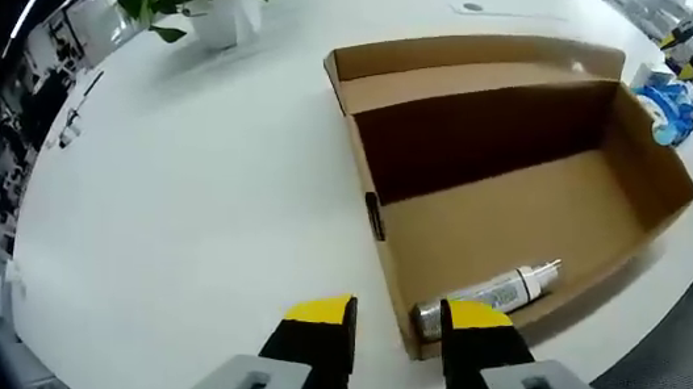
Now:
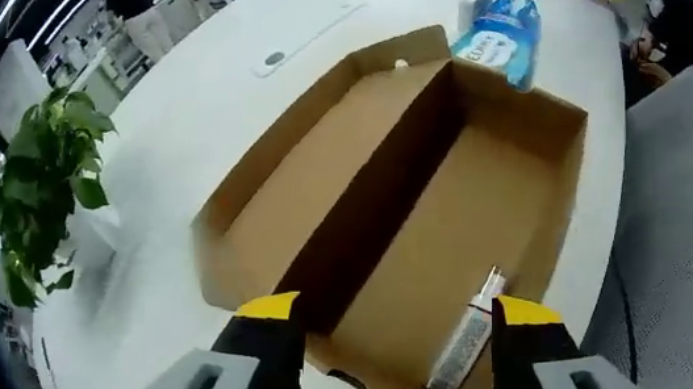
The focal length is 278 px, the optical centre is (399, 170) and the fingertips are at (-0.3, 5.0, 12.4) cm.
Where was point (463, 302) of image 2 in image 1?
[513, 265]
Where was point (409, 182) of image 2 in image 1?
[522, 152]
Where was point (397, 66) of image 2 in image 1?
[573, 66]
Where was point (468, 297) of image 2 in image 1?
[520, 265]
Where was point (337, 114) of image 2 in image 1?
[497, 67]
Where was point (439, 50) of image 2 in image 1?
[612, 74]
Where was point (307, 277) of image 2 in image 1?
[390, 135]
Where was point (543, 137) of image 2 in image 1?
[651, 198]
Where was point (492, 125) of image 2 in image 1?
[615, 162]
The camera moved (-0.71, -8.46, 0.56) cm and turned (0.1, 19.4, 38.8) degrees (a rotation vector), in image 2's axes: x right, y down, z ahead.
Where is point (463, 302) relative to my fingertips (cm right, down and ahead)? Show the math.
Match in image 1: (513, 265)
Lens distortion: too large to triangulate
Depth by eye: about 22.8 cm
Right of the camera: about 5.9 cm
Down from the camera: about 12.0 cm
Offset = (right, down, depth) - fingertips = (5.9, 12.0, 22.8) - (-0.3, 5.0, 12.4) = (6.2, 7.0, 10.4) cm
Between the fingers? no
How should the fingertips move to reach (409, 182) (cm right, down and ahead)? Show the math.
Match in image 1: (522, 152)
Lens distortion: too large to triangulate
Depth by eye: about 28.6 cm
Right of the camera = (x - centre x) * depth / focal length = (409 - 399) * 28.6 / 278 = 1.0 cm
Down from the camera = (y - centre y) * depth / focal length = (182 - 170) * 28.6 / 278 = 1.2 cm
Offset = (right, down, depth) - fingertips = (1.0, 1.2, 28.6) - (-0.3, 5.0, 12.4) = (1.3, -3.8, 16.2) cm
Between the fingers? no
